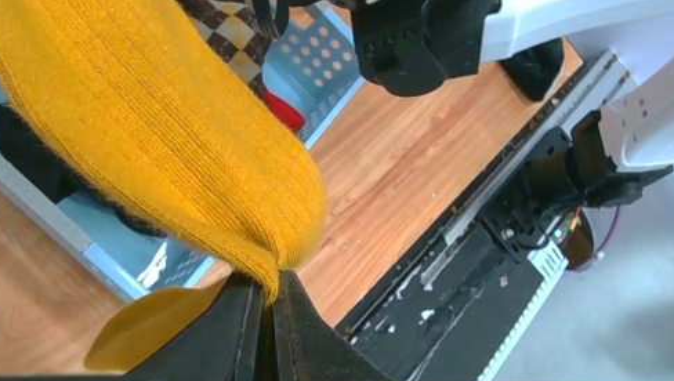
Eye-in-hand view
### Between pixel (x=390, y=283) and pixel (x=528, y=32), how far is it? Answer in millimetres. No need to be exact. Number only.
306

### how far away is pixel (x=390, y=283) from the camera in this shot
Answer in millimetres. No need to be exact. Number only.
565

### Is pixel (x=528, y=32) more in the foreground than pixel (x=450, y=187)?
yes

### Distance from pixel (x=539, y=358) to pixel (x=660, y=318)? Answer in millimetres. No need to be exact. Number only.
227

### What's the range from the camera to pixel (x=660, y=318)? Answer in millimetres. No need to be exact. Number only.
768

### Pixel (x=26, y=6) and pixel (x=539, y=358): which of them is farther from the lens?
pixel (x=539, y=358)

